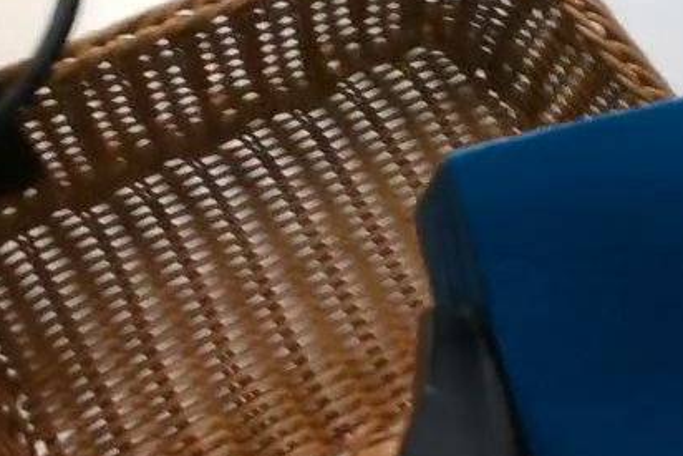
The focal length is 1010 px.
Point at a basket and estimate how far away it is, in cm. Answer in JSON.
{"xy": [236, 234], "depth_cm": 47.9}
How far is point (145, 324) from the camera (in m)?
0.452
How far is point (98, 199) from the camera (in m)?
0.486
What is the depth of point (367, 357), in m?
0.442
